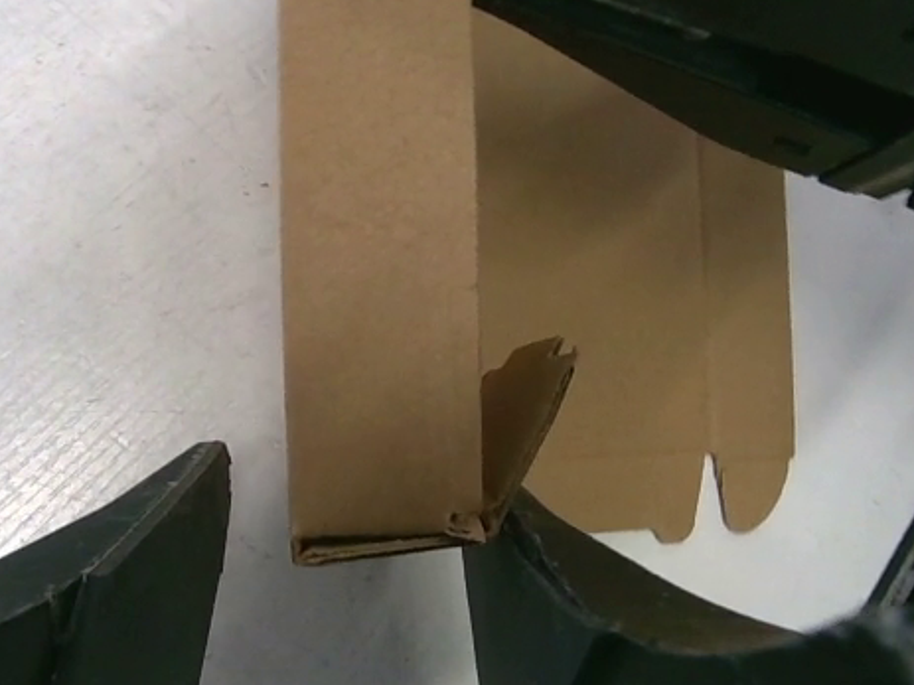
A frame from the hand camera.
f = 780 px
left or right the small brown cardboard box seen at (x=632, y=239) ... right
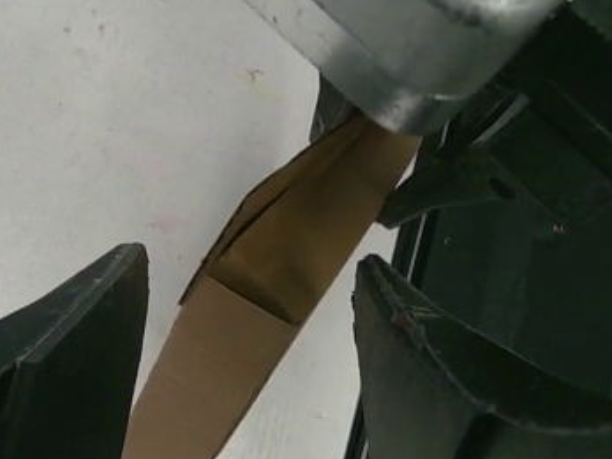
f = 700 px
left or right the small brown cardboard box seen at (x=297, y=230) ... right
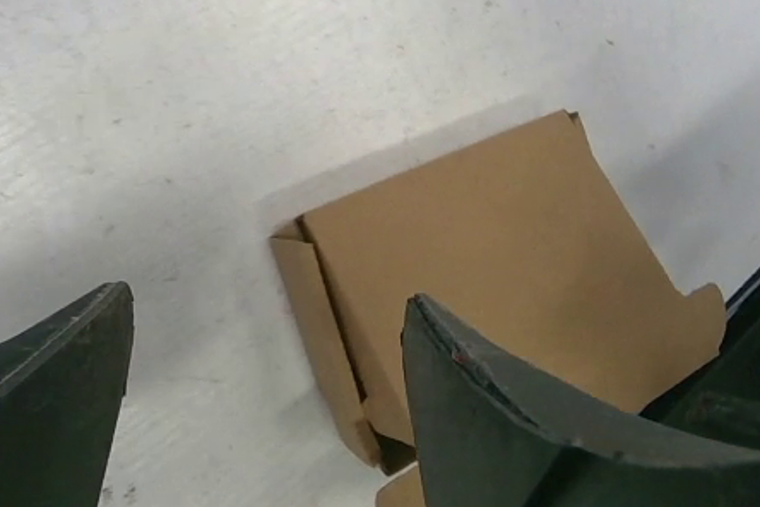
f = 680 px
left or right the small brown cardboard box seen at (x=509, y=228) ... right
